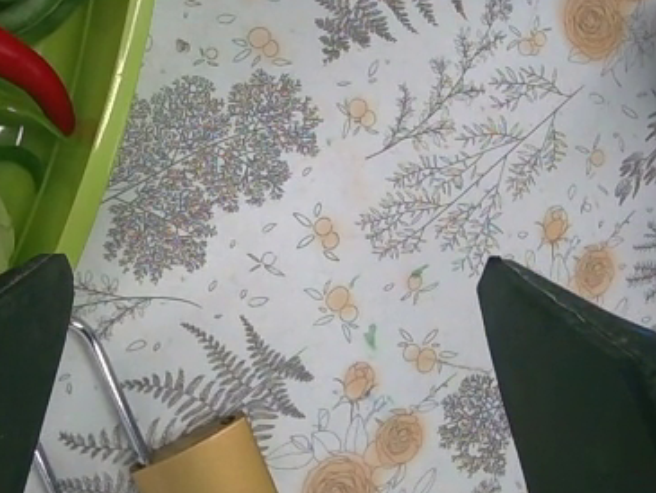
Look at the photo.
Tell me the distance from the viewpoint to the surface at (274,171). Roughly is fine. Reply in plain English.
13 inches, roughly.
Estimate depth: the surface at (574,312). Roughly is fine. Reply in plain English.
I'd estimate 4 inches.
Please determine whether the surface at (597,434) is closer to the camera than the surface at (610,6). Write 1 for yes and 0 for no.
1
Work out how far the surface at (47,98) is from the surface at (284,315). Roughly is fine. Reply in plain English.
6 inches
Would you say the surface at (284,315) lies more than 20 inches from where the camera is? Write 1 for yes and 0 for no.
0
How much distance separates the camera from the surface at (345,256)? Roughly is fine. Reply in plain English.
14 inches from the camera.
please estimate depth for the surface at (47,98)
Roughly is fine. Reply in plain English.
Depth: 10 inches.
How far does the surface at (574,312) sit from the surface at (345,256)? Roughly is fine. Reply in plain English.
Around 10 inches.
